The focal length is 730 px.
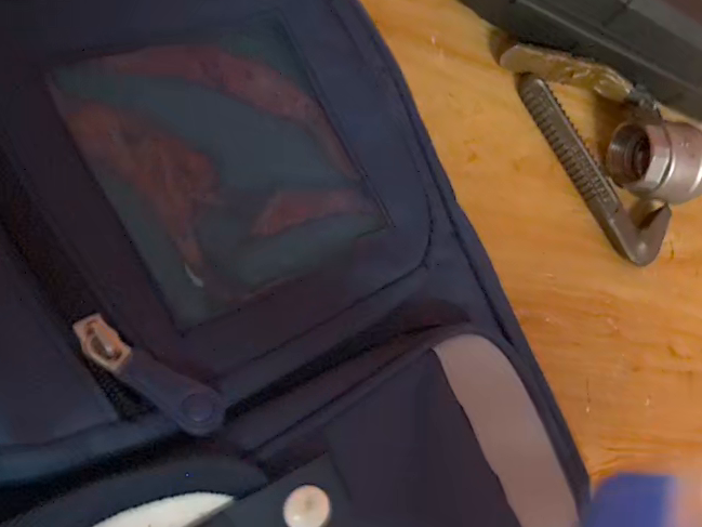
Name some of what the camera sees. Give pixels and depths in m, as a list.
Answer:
- bracket (578,156): 0.409 m

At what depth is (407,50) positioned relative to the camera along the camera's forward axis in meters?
0.38

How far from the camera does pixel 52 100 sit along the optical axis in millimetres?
244

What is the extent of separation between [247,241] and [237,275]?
0.01m

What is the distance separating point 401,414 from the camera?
25.8 cm

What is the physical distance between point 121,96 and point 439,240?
11.4 centimetres

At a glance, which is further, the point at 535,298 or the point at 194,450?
the point at 535,298

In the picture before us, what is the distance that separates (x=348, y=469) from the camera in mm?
244

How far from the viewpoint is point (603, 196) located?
1.348ft

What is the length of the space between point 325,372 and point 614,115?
28.1 centimetres

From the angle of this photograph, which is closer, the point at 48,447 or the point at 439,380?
the point at 48,447

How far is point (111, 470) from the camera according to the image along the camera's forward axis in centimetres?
22.2

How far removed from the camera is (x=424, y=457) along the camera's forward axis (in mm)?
257

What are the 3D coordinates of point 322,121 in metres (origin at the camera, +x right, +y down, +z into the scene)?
(-0.006, -0.046, 0.280)

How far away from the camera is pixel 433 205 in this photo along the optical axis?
11.57 inches

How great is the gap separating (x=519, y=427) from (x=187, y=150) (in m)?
0.15

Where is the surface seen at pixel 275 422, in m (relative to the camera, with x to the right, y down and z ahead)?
(-0.022, 0.048, 0.240)

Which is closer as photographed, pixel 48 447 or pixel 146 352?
pixel 48 447
